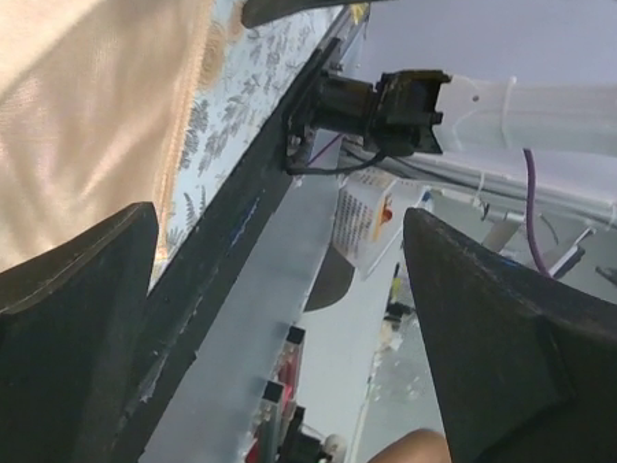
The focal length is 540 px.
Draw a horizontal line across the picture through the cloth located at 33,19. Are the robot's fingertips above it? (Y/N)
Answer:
N
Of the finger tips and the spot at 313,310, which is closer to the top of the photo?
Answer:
the finger tips
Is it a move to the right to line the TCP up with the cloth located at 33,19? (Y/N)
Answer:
N
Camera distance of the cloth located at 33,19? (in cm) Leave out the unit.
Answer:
17.0
